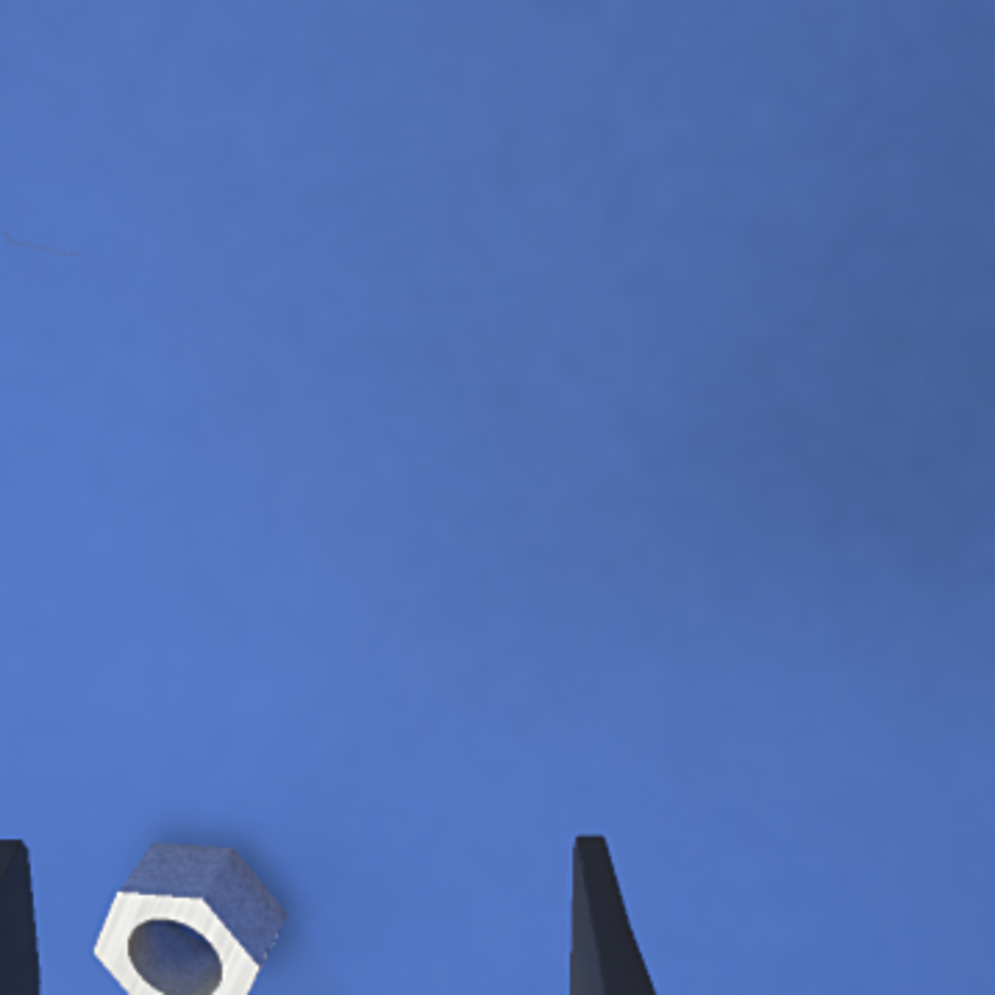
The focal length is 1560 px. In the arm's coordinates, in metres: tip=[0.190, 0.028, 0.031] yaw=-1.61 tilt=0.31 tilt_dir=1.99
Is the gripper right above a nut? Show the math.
Nut: pixel (195, 899)
Going straight down, the gripper lands at: (461, 611)
Error right in the image ≈ -0.030 m
Error up in the image ≈ -0.037 m
Image right, in the arm's axes = (cos(yaw), sin(yaw)) = (cos(-1.61), sin(-1.61)) = (-0.039, -0.999)
Image up, in the arm's axes = (-sin(yaw), cos(yaw)) = (0.999, -0.039)
Move = error right × image right + error up × image up = -0.030 × (-0.039, -0.999) + (-0.037) × (0.999, -0.039) = (-0.036, 0.031) m
Target = tip + move = (0.190, 0.028) + (-0.036, 0.031) = (0.154, 0.059) m
Length of the move = √((-0.036)² + 0.031²) = 0.048 m
Lined up (within 0.02 m)? 0.048 ≥ 0.02, so no
